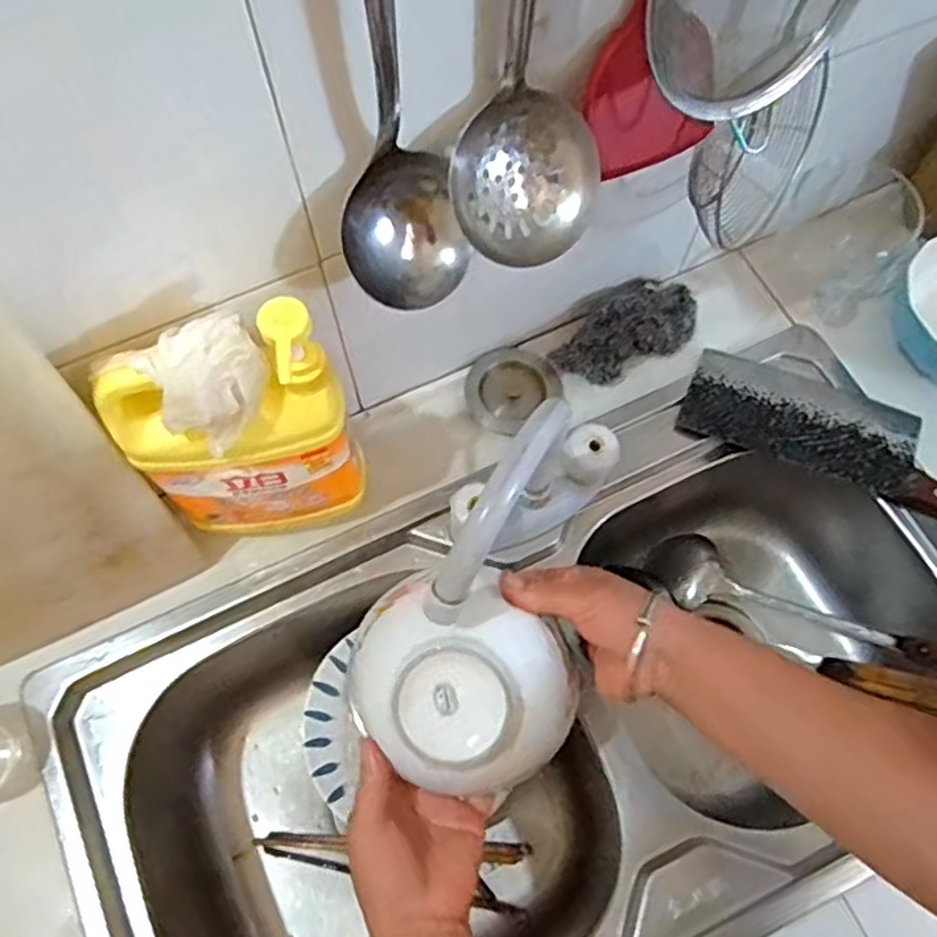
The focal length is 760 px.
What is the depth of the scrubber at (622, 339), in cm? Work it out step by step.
Opposite edges: (552, 365), (694, 297)
Actual size ≈ 14.1 cm
Size in the image = √((694 - 552)² + (365 - 297)²) = 157 px
Depth = focal length × actual size / size in the image = 760 × 14.1 / 157 = 68.3 cm
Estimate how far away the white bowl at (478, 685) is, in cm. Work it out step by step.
Opposite edges: (483, 568), (483, 800)
Actual size ≈ 13.7 cm
Size in the image = 800 - 568 = 232 px
Depth = focal length × actual size / size in the image = 760 × 13.7 / 232 = 44.9 cm
